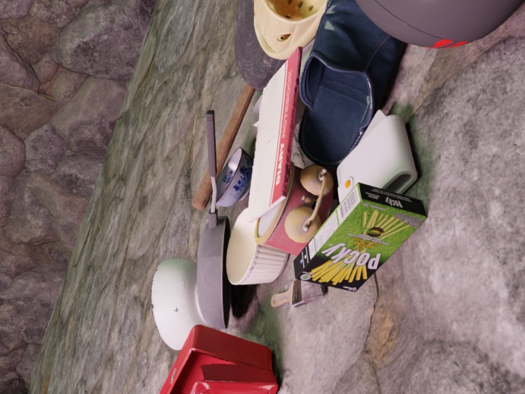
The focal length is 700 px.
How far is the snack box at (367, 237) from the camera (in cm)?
76.8
